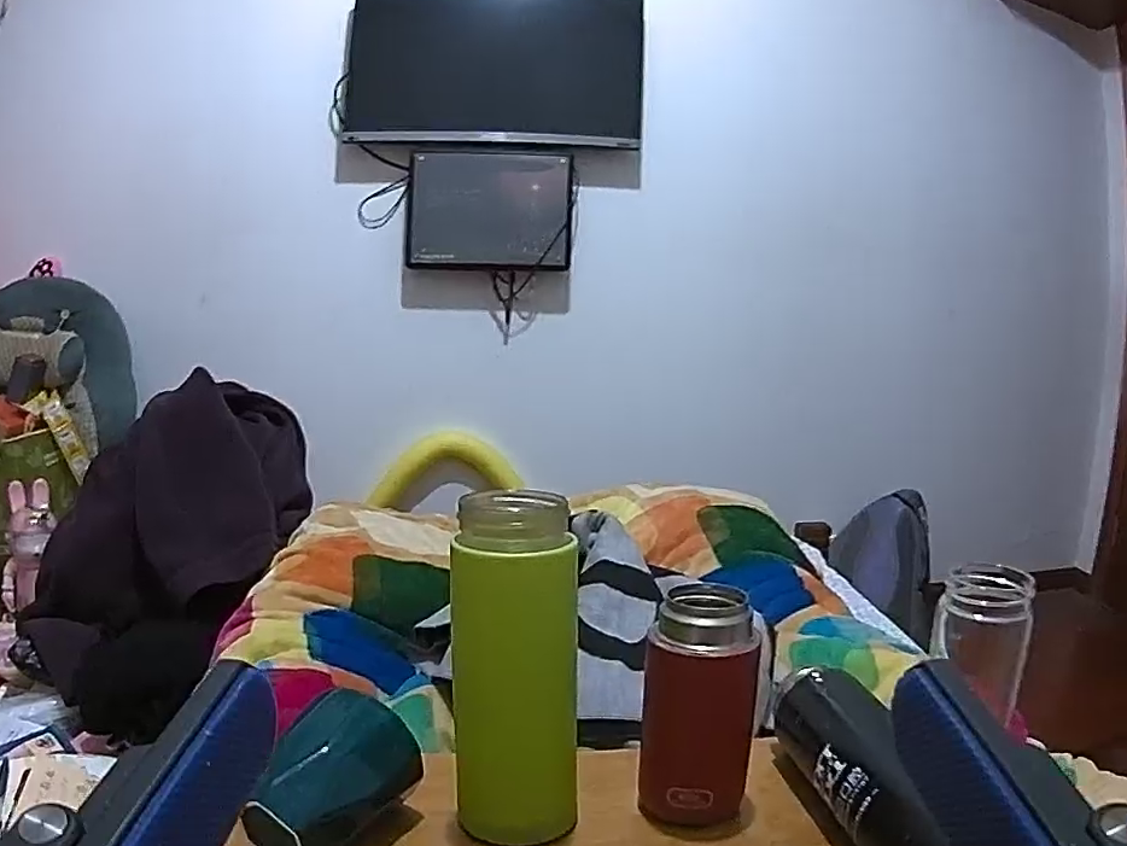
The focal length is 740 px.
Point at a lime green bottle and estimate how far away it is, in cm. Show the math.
Pixel: (514, 549)
Opposite edges: (453, 668), (576, 668)
Span in pixels = 576 − 453 = 123 px
Actual span ≈ 6.0 cm
Distance from the camera = focal length × actual span / span in pixels = 740 × 6.0 / 123 = 36.1 cm
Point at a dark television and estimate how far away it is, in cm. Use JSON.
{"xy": [448, 59], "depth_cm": 163.2}
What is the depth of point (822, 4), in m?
1.770
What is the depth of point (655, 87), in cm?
176.7
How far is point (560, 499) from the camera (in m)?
0.352
